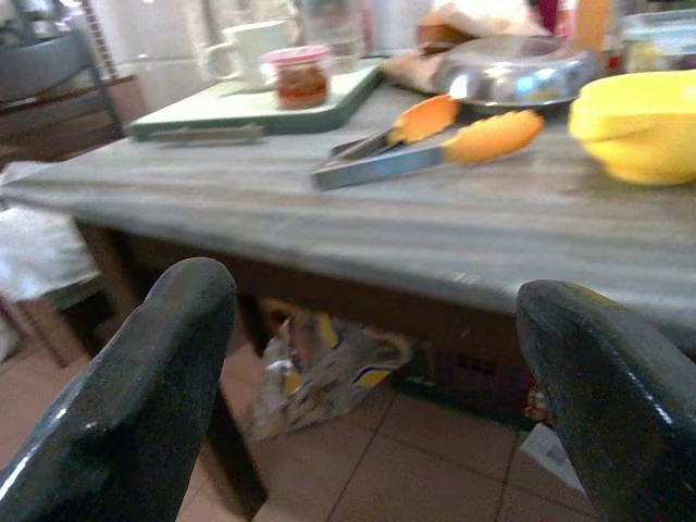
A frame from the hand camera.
Input: how far away is pixel (310, 332) from the camera in this shot
Answer in centimetres.
Output: around 93.2 centimetres
Input: So how far away from us is pixel (601, 163) in this picture in centimetres?
Output: around 33.1 centimetres
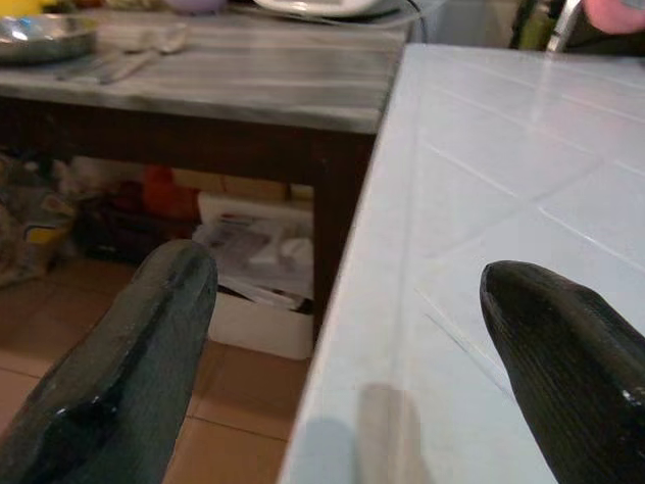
Input: how far away is pixel (406, 413) from the camera in this shot
Answer in centimetres.
Output: around 13.6 centimetres
Input: So how far away from us is pixel (625, 200) in this picture in centimetres?
Output: around 25.6 centimetres
